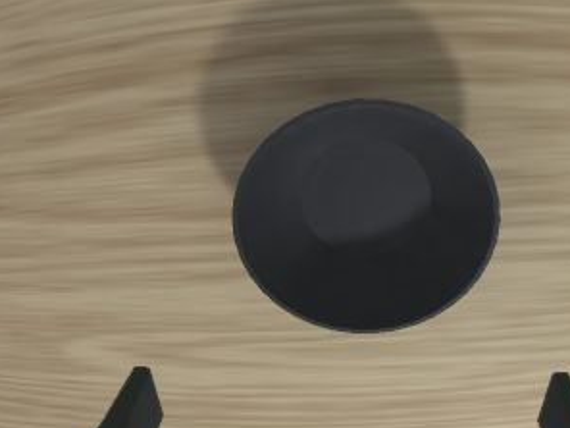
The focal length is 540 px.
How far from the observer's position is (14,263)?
36.0 centimetres

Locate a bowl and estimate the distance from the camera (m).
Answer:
(366, 216), 0.307 m

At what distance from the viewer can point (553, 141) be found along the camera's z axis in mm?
275

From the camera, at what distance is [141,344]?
38.2cm

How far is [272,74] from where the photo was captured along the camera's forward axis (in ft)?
0.910

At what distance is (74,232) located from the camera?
1.117 ft

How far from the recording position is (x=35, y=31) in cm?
27.8

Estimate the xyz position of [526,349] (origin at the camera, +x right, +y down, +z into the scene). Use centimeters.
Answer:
(17.0, 9.6, 34.7)

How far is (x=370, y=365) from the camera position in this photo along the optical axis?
0.367m

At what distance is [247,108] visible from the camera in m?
0.288

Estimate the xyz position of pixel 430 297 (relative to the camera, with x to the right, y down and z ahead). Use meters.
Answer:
(0.082, 0.048, 0.297)
